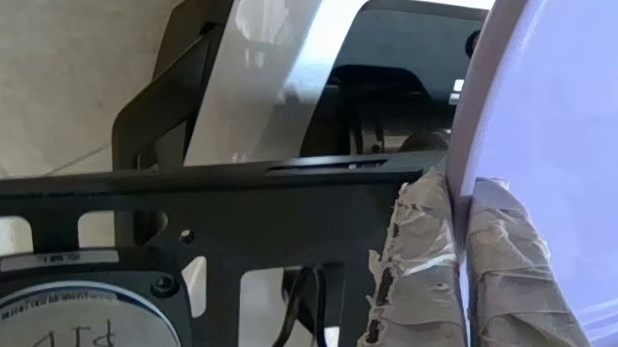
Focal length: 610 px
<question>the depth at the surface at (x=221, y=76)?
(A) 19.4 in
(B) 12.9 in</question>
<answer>A</answer>
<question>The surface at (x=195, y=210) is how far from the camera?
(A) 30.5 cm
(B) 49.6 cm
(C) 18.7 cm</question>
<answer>A</answer>
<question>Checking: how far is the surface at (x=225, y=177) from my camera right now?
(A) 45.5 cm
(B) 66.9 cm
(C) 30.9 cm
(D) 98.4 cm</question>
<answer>C</answer>
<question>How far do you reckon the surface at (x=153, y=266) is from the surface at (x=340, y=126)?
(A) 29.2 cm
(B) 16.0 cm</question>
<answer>A</answer>
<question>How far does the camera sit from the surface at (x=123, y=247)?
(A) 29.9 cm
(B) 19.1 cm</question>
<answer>A</answer>
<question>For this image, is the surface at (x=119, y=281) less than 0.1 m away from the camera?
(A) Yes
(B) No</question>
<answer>B</answer>
